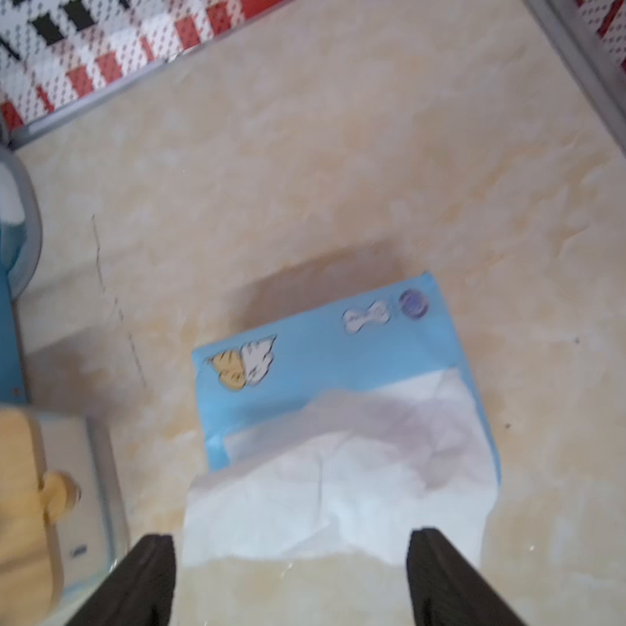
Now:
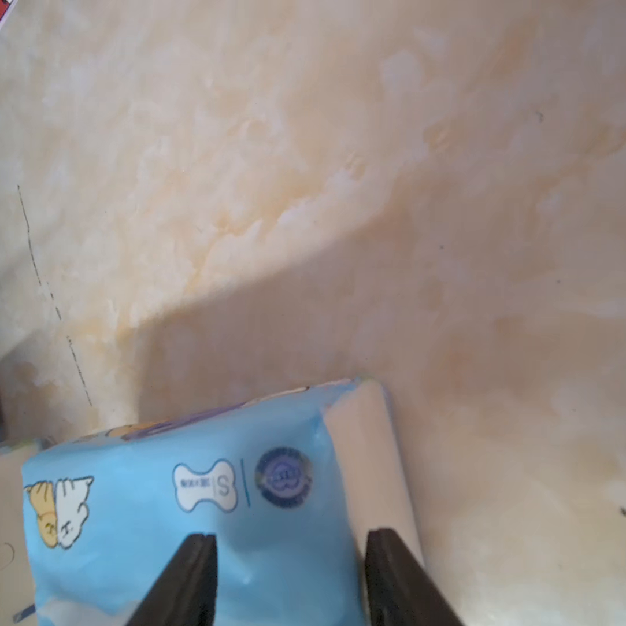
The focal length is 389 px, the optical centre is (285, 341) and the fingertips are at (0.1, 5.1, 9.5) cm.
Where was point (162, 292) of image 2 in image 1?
[229, 305]
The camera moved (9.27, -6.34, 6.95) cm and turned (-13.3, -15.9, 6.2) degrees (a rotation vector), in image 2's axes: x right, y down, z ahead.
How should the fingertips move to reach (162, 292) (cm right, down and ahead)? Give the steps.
Match in image 1: (229, 305)
Lens distortion: small
Without the rotation = (229, 305) rotated by (13.3, 15.9, -6.2) degrees = (329, 211)
Shift in x = 329 - 162 = 167 px
Pixels from centre = 329 - 285 = 44 px
Depth = (focal length * move right - pixels from centre * move ahead) / shift = (389 * 9.27 - 44 * 6.95) / 167 = (3606.03 - 305.8) / 167 = 3300.23 / 167 = 19.8 cm
Right of the camera ~ -6.3 cm
Down from the camera ~ -2.3 cm
Offset = (right, down, depth) - fingertips = (-6.3, -2.3, 19.8) - (0.1, 5.1, 9.5) = (-6.4, -7.4, 10.3) cm
Between the fingers? no
